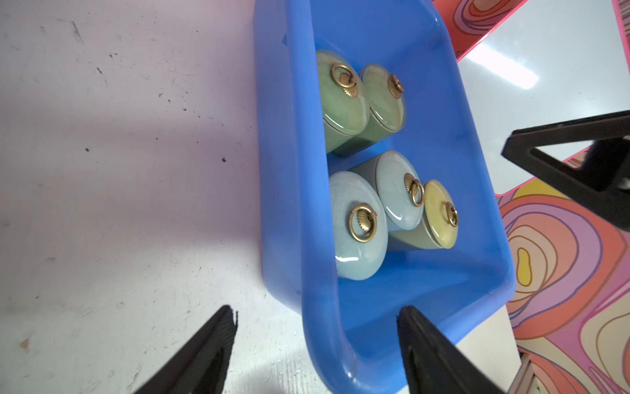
Q1. How much must you move, and which ways, to put your fingers on the blue basket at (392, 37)? [centimetres] Format: JSON Positive means left and down and forward.
A1. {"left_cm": -12.4, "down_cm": -13.8, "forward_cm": 36.3}

